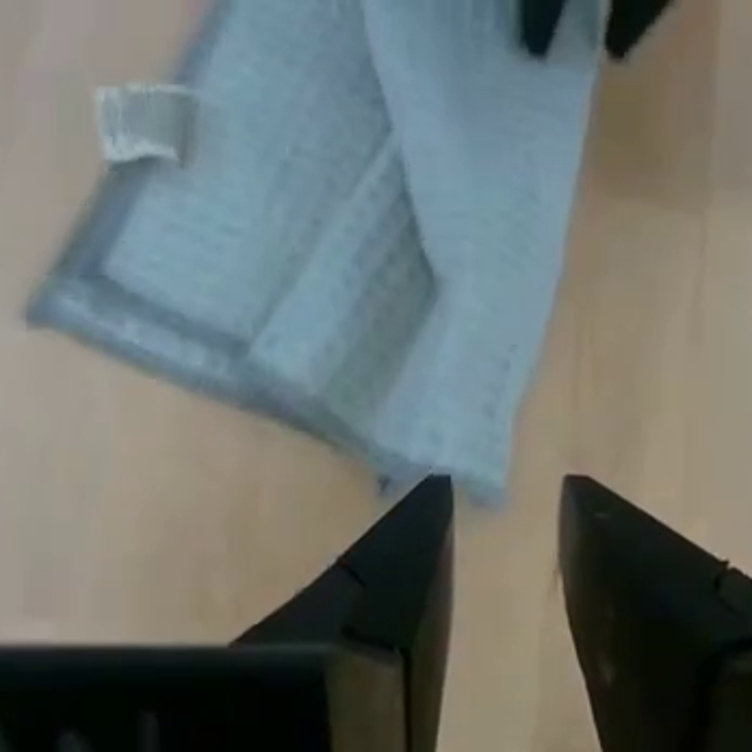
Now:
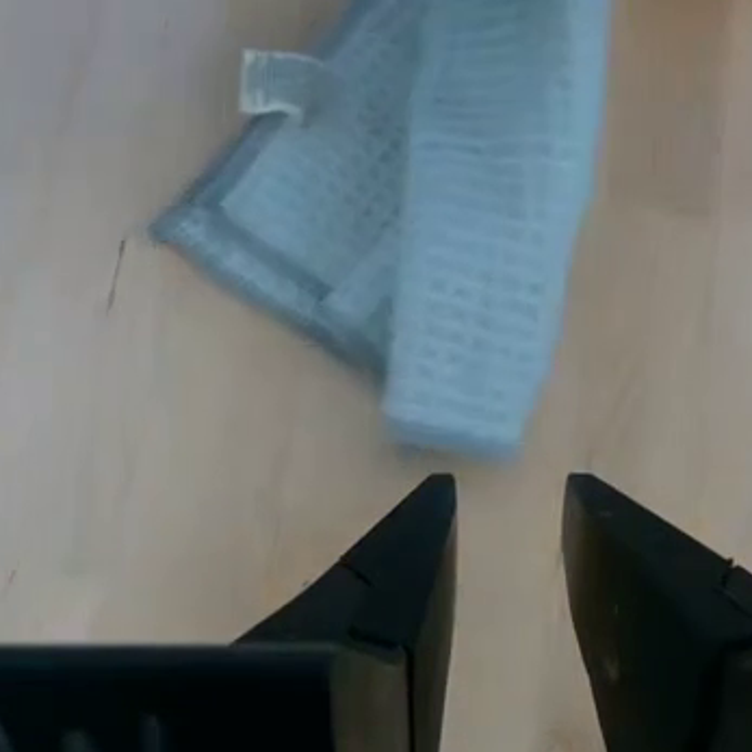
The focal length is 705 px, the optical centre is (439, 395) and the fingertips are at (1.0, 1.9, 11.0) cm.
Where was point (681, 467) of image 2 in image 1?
[675, 476]
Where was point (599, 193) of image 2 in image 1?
[581, 202]
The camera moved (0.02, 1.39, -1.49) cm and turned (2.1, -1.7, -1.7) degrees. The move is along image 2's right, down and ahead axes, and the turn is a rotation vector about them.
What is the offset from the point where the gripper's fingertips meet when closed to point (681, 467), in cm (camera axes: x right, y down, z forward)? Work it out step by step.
In image 1: (675, 476)
Lens distortion: small
With the camera's turn undone = (675, 476) rotated by (-2.1, 1.7, 1.7) degrees = (697, 511)
Parallax in y = 511 - 467 = 44 px
Pixels from centre = 511 - 395 = 116 px
Depth = (focal length · move down - pixels from centre · move ahead) / parallax = (705 · 1.39 - 116 · (-1.49)) / 44 = (979.95 - (-172.84)) / 44 = 1152.79 / 44 = 26.2 cm
Right of the camera = (x - centre x) · depth / focal length = (681 - 439) · 26.2 / 705 = 9.0 cm
Down from the camera = (y - centre y) · depth / focal length = (467 - 395) · 26.2 / 705 = 2.7 cm
From the fingertips = (right, down, depth) - fingertips = (9.0, 2.7, 26.2) - (1.0, 1.9, 11.0) = (8.0, 0.8, 15.2) cm
Is that point where the fingertips would close? no
